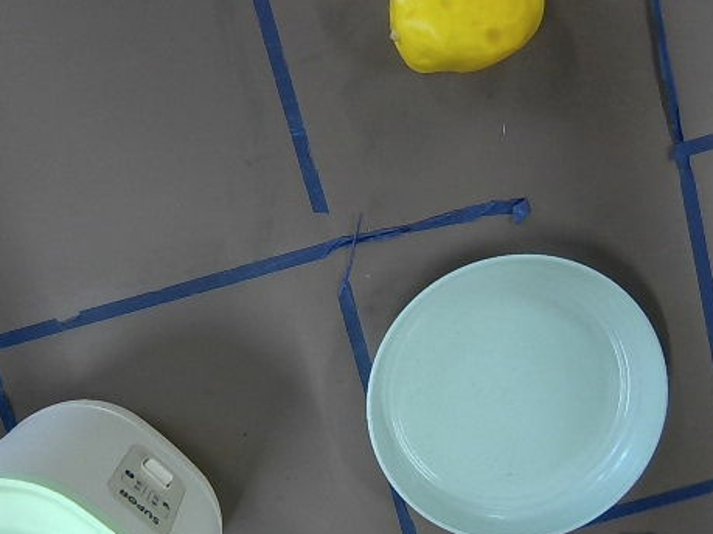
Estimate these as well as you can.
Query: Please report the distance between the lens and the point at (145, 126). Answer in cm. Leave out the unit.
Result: 46.4
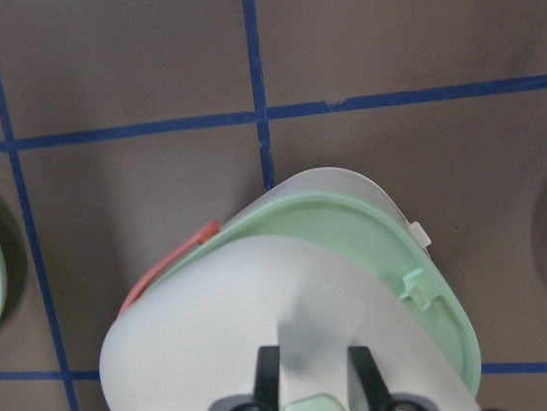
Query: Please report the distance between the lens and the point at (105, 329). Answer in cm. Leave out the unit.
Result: 46.1
